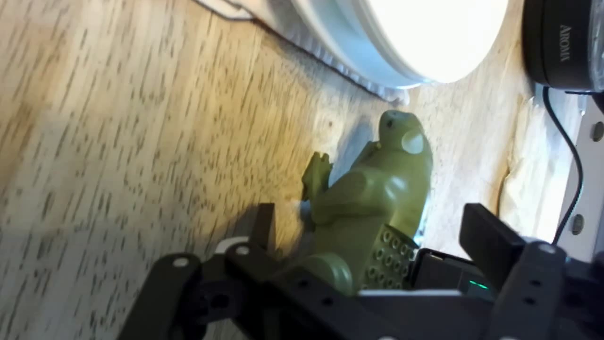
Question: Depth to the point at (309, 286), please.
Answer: Around 9.0 centimetres

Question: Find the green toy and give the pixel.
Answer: (377, 198)

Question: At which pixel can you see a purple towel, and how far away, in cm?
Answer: Purple towel not found

